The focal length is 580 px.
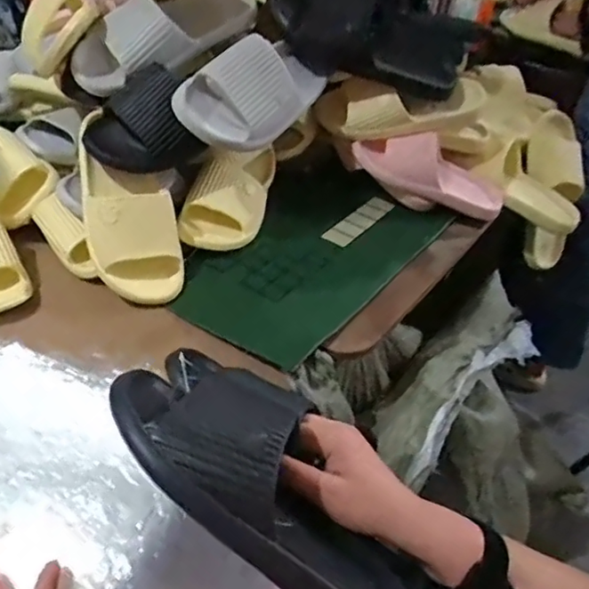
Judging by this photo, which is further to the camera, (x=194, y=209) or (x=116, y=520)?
(x=194, y=209)

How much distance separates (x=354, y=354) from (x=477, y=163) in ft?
1.615

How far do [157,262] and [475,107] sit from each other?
0.567 meters

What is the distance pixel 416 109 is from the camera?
88.4cm

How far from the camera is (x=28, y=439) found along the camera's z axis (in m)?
0.526

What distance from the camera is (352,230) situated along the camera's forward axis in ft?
2.799

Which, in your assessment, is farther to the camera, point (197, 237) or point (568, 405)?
point (568, 405)

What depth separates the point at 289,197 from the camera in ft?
3.236

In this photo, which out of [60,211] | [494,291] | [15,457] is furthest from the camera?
[494,291]

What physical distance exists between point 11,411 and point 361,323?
37.5 cm

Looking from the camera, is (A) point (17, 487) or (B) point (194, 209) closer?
(A) point (17, 487)

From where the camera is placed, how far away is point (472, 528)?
0.449 meters

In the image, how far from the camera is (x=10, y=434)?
1.737 feet

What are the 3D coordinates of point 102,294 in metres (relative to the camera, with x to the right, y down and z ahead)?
(-0.250, 0.001, 0.750)

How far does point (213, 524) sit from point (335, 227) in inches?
21.69

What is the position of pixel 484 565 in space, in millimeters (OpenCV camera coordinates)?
(144, 205, 435)

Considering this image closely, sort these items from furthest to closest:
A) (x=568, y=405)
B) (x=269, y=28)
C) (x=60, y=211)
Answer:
(x=568, y=405), (x=269, y=28), (x=60, y=211)

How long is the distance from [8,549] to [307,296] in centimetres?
43.8

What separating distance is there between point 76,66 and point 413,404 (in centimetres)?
60.7

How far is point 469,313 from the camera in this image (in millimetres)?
927

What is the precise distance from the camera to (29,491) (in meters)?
0.491

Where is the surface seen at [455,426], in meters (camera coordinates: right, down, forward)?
(0.206, 0.168, 0.733)

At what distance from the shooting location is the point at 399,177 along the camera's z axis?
0.888m
